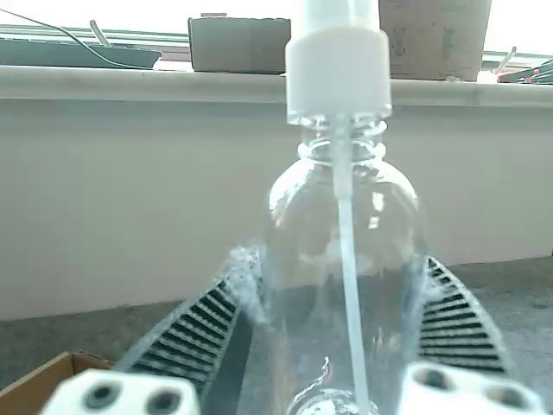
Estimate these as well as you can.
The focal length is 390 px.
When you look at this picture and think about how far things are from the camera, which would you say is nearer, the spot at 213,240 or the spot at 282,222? the spot at 282,222
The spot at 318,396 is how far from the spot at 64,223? 40.8 cm
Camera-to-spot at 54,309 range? 45.1 cm
